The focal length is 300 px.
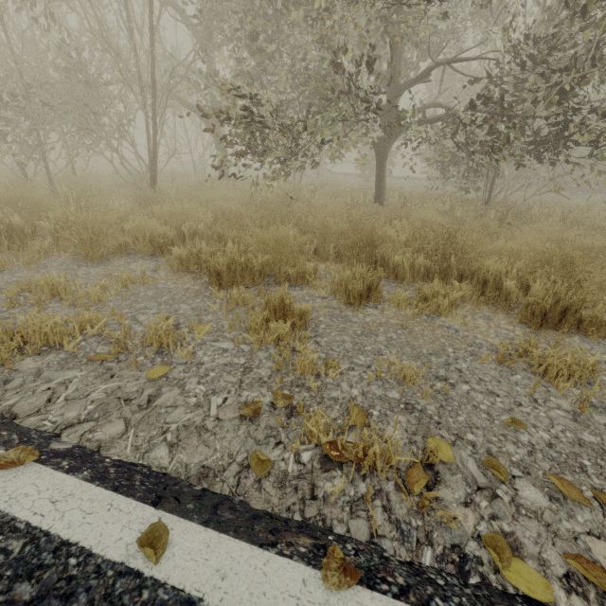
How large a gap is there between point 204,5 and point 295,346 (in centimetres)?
709

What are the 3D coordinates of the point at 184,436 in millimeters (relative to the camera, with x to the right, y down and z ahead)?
(-556, 622, 1417)

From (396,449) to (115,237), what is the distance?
4.05 metres

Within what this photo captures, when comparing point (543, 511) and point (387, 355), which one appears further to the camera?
point (387, 355)

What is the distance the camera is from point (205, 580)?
838 mm

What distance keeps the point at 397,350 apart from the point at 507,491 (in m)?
1.09

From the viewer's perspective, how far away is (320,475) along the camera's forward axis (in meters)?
1.29

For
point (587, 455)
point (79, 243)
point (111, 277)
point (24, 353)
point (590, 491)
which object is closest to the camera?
point (590, 491)

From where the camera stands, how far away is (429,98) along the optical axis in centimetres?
1611

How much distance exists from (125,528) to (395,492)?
98cm

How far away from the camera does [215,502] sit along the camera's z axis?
1107mm

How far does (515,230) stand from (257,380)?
686 centimetres

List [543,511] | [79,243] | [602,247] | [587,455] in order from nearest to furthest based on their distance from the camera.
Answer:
[543,511]
[587,455]
[79,243]
[602,247]

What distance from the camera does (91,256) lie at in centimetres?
359

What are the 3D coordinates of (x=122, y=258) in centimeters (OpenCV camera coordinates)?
(-230, -57, 386)

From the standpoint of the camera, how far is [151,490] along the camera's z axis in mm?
1096

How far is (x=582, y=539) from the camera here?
111 cm

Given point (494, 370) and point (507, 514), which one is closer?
point (507, 514)

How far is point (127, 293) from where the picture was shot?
2.90 metres

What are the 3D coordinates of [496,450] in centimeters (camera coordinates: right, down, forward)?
(95, 73, 149)

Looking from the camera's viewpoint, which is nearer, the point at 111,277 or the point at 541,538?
the point at 541,538

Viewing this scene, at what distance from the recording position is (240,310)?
8.92 ft

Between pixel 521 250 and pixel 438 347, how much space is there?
8.63 feet
